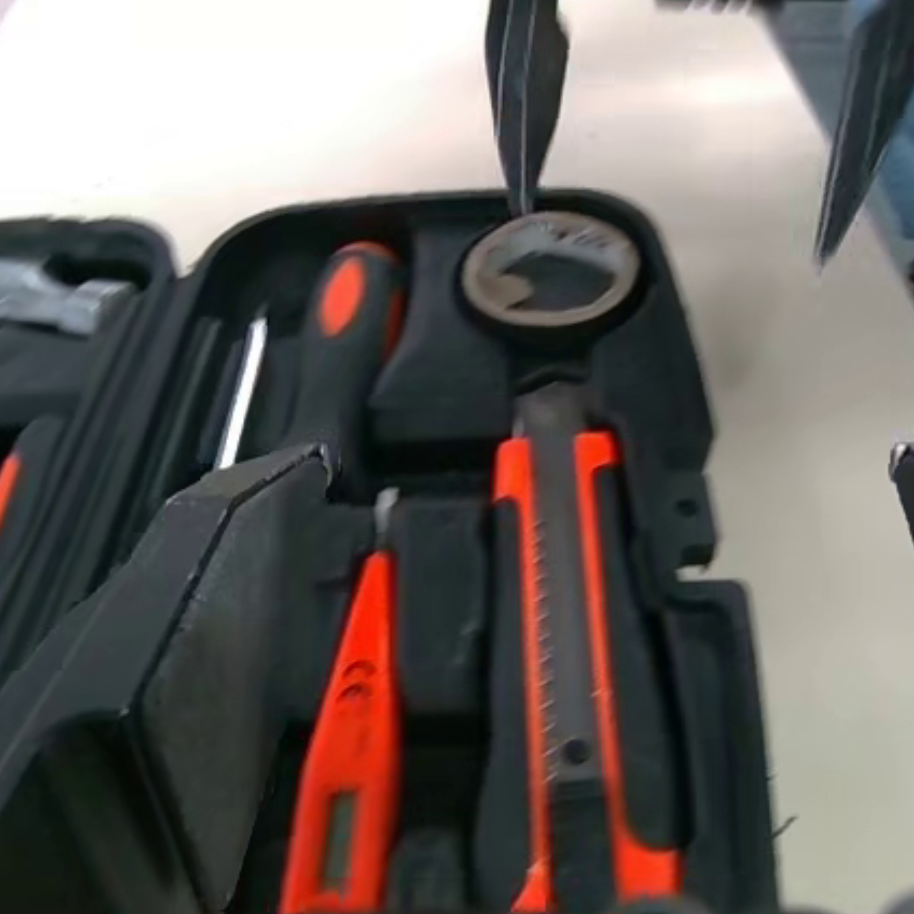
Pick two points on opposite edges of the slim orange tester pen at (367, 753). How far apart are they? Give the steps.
Physical size ≈ 1.8 cm
Opposite edges: (309, 744), (403, 759)
Size in pixels = √((403 − 309)² + (759 − 744)²) = 95 px
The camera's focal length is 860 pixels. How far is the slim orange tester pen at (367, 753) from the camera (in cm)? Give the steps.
Distance = focal length × physical size / size in pixels = 860 × 1.8 / 95 = 16.3 cm
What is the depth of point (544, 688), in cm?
17.3
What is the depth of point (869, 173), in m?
0.191
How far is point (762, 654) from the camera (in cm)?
19.6
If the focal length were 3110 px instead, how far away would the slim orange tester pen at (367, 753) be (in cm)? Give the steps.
Distance = focal length × physical size / size in pixels = 3110 × 1.8 / 95 = 58.9 cm
